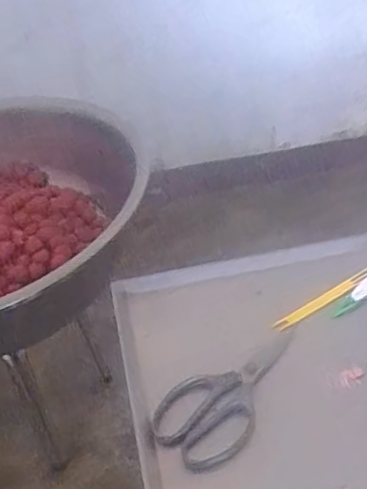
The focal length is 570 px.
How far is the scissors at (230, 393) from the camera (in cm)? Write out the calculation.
Opposite edges: (154, 413), (287, 348)
Actual size across the view ≈ 15.8 cm
Apparent size = √((287 − 154)² + (413 − 348)²) = 148 px
Distance from the camera = focal length × actual size ÷ apparent size = 570 × 15.8 ÷ 148 = 60.9 cm
